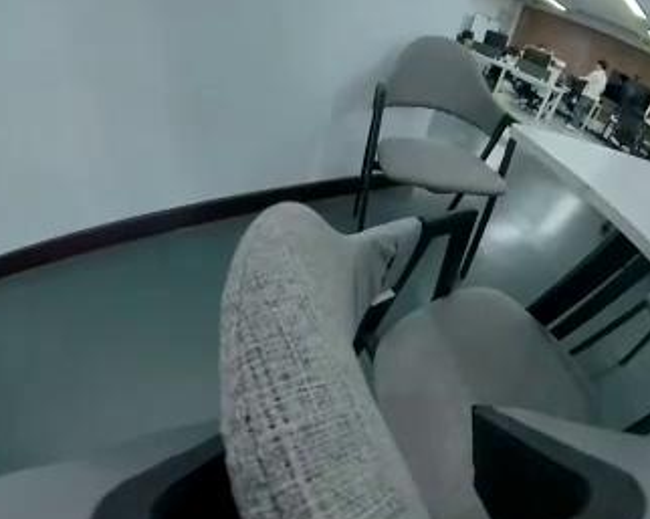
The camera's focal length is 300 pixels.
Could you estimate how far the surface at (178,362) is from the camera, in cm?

Around 81.7 centimetres.

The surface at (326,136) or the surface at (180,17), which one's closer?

The surface at (180,17).

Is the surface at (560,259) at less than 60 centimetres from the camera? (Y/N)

N.

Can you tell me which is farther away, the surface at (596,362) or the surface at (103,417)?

The surface at (596,362).

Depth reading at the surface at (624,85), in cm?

Around 333.2 centimetres.

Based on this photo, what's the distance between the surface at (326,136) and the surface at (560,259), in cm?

Around 138.5 centimetres.

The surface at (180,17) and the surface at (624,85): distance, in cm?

Around 656.2 centimetres.

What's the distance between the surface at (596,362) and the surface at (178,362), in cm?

Around 153.5 centimetres.

